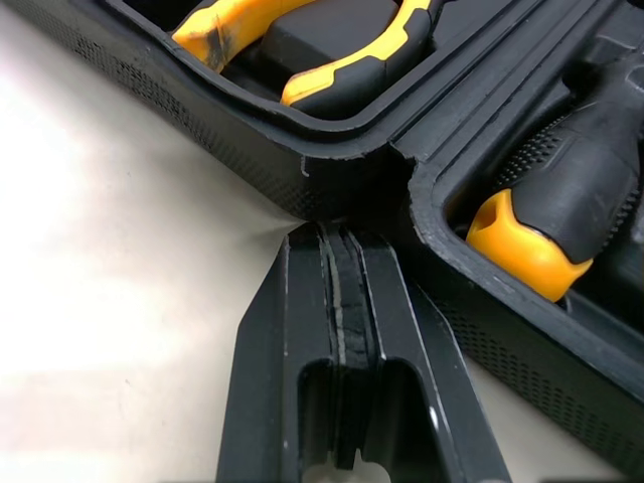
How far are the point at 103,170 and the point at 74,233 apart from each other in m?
0.020

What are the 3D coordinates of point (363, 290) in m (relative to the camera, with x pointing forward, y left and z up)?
(0.063, -0.007, -0.008)

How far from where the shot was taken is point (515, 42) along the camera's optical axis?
0.337ft

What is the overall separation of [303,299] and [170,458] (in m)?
0.043

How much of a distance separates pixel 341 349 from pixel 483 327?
0.030 m

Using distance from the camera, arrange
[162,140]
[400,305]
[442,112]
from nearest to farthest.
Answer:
[400,305] < [442,112] < [162,140]

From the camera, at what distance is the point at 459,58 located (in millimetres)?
93

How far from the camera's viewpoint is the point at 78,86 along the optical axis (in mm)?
119

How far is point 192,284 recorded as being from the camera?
0.092 metres

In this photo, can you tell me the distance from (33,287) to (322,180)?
69 millimetres

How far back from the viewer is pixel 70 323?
0.084 m

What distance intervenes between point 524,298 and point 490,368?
0.026 metres

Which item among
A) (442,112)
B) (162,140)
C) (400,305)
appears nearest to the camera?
(400,305)

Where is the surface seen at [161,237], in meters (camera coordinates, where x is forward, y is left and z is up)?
(0.097, 0.039, 0.001)

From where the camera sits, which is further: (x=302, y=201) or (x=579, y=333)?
(x=302, y=201)

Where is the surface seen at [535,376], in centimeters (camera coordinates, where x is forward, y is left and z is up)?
(7.2, -3.9, -2.5)

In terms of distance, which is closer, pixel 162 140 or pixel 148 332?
pixel 148 332

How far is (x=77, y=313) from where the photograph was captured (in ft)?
0.280

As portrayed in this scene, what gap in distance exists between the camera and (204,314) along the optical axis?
0.290ft

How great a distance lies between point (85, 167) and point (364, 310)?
88 mm

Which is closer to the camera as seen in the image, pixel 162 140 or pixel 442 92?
pixel 442 92

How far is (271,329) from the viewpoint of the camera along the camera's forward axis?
61 millimetres

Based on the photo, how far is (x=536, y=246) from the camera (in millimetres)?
74
